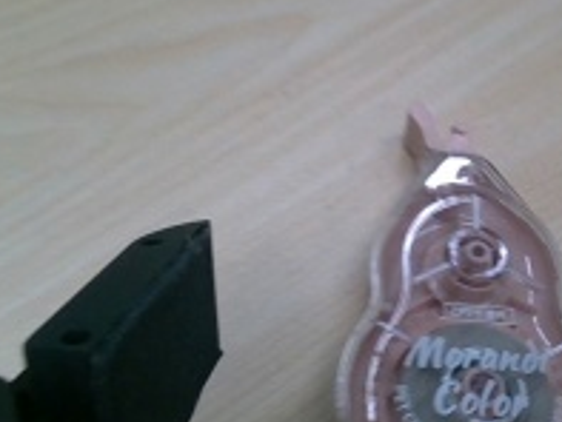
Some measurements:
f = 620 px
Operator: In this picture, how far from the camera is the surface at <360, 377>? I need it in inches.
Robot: The depth is 4.4 in.
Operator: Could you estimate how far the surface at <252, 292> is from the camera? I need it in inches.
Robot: 5.4 in or so.
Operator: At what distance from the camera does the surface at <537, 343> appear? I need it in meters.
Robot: About 0.108 m from the camera.
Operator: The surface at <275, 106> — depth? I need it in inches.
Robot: Maybe 6.6 in.
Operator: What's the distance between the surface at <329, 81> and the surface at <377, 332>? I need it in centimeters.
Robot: My estimate is 8.0 cm.
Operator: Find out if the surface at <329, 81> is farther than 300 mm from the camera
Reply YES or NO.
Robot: NO
